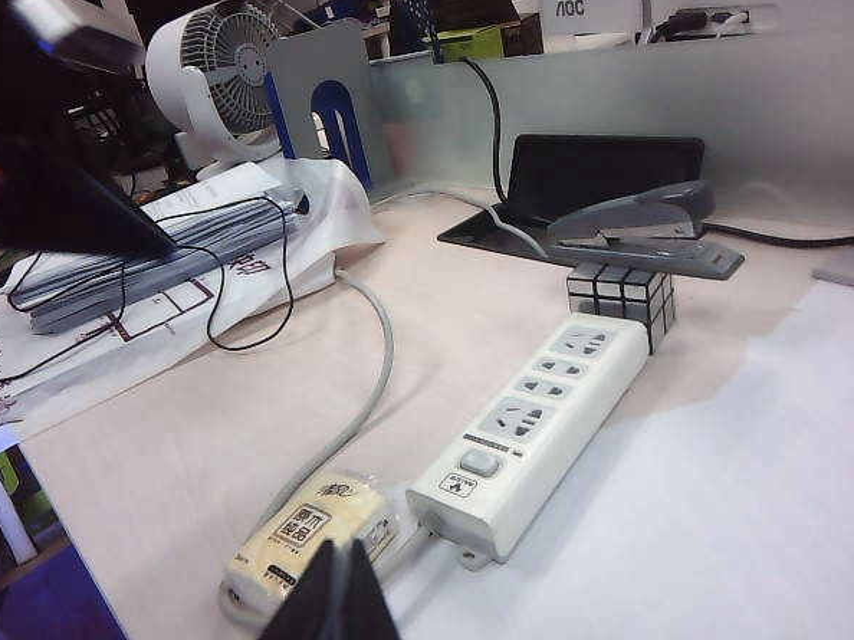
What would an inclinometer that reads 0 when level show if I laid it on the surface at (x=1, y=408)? About 16 degrees
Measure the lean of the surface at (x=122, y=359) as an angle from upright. About 55 degrees
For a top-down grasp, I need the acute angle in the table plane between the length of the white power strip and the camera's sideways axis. About 51 degrees
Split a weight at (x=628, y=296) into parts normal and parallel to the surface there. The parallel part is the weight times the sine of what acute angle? About 79 degrees
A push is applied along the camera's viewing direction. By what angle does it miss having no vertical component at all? About 28 degrees
